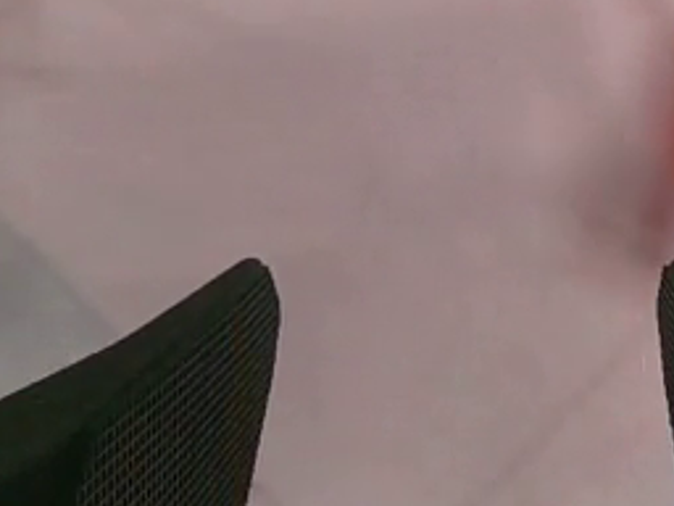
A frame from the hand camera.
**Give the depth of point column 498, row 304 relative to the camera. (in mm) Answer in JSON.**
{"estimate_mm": 249}

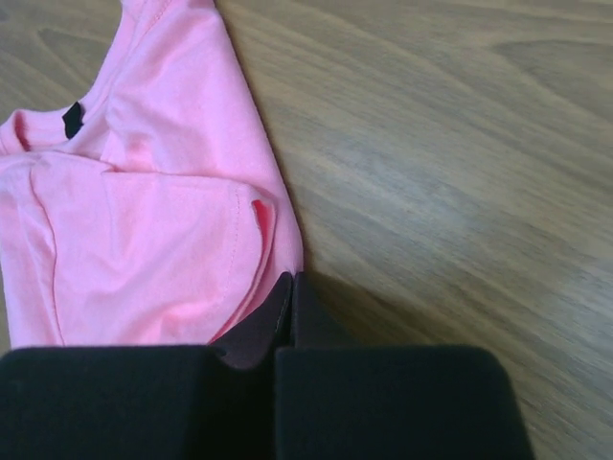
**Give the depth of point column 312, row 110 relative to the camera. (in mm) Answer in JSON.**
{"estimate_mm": 157}

